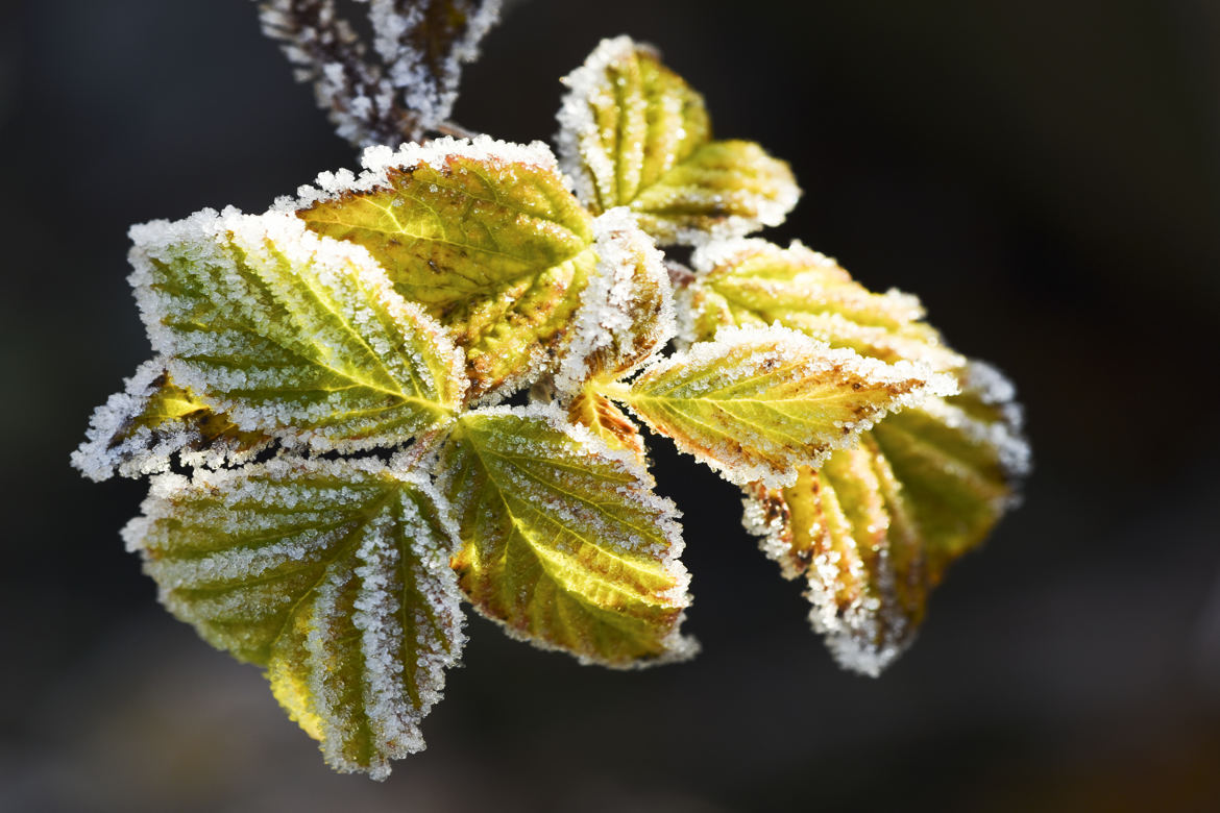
greater longest dimension the frosted leaf @ x=772, y=400 vs the leaf cluster @ x=550, y=490:
leaf cluster
the frosted leaf @ x=772, y=400 distance to camera (m):
0.091
estimated 3D distance, the frosted leaf @ x=772, y=400 to the leaf cluster @ x=550, y=490 (m):
0.022
